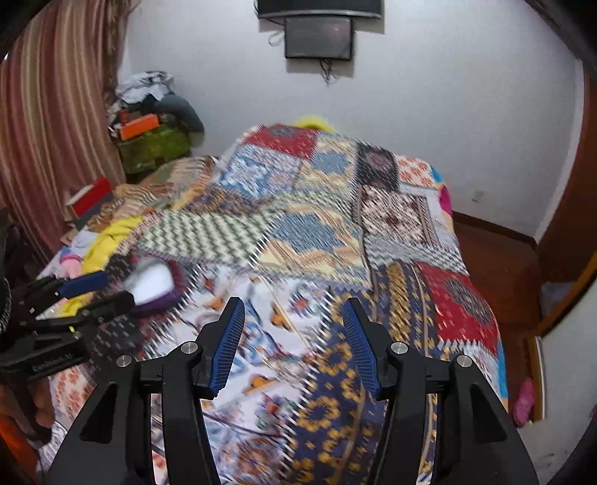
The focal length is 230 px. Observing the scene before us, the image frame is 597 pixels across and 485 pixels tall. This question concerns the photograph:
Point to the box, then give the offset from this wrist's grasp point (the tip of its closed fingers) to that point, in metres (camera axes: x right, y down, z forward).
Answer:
[152, 284], offset (-0.208, 0.019, 0.168)

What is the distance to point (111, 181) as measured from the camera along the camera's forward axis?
4.452ft

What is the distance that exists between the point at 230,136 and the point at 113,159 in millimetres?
970

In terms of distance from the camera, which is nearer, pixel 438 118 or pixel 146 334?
pixel 146 334

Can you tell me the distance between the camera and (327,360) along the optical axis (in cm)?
23.5

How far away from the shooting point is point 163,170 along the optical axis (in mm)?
1066

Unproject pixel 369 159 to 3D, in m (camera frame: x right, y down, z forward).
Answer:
(0.253, -0.284, 0.679)

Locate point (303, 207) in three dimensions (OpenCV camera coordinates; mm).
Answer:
(27, -84, 482)

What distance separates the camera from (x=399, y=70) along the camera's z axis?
0.926 metres

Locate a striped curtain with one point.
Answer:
[49,130]

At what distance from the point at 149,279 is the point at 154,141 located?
56.20 inches

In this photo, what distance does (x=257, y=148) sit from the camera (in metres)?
0.684

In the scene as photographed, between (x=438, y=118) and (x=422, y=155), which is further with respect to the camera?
(x=422, y=155)

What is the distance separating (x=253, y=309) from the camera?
0.941ft

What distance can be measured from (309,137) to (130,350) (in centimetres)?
78.8

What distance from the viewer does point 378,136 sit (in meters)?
1.274

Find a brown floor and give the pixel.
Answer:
(497,253)

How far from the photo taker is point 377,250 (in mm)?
415

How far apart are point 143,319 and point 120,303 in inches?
6.49

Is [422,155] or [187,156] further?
[187,156]
